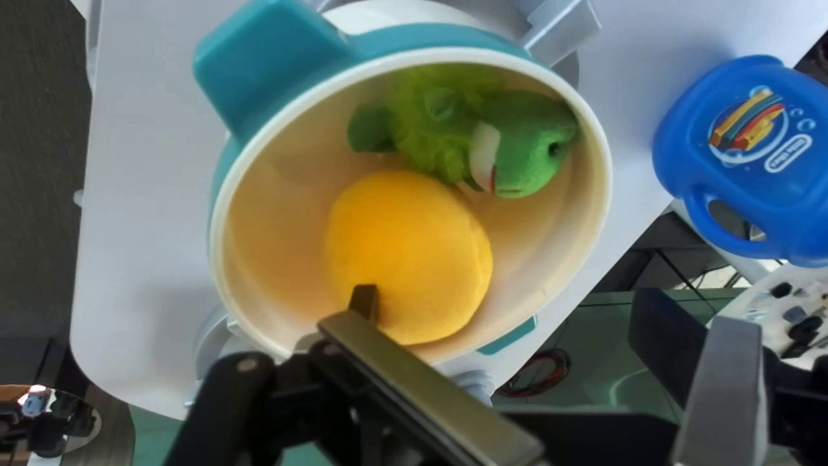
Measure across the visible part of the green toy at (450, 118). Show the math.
Physical span ≈ 5.7 cm
Opposite edges: (387, 97), (564, 158)
Span in the image = √((564 − 387)² + (158 − 97)²) = 187 px
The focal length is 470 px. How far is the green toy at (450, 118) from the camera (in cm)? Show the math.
Distance = focal length × physical span ÷ span in the image = 470 × 5.7 ÷ 187 = 14.3 cm
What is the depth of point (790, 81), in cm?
20.2
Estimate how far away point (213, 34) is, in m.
0.100
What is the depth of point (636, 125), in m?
0.244
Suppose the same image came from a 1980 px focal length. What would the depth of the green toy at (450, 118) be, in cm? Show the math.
Distance = focal length × physical span ÷ span in the image = 1980 × 5.7 ÷ 187 = 60.4 cm
